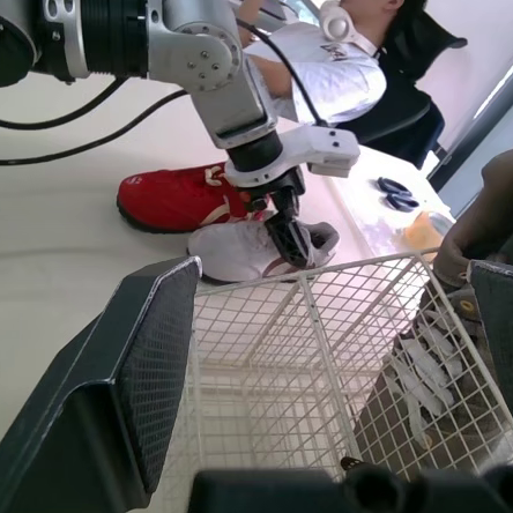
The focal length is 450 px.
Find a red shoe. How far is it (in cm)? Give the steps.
Position in the image: (166, 201)
Endpoints: (181, 170), (191, 229)
Size in the image = √((191 − 181)² + (229 − 170)²) = 60 px
True size ≈ 6.1 cm
Distance from the camera = focal length × true size / size in the image = 450 × 6.1 / 60 = 45.8 cm
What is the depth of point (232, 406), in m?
0.351
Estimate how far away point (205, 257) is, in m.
0.430
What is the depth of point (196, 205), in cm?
44.0
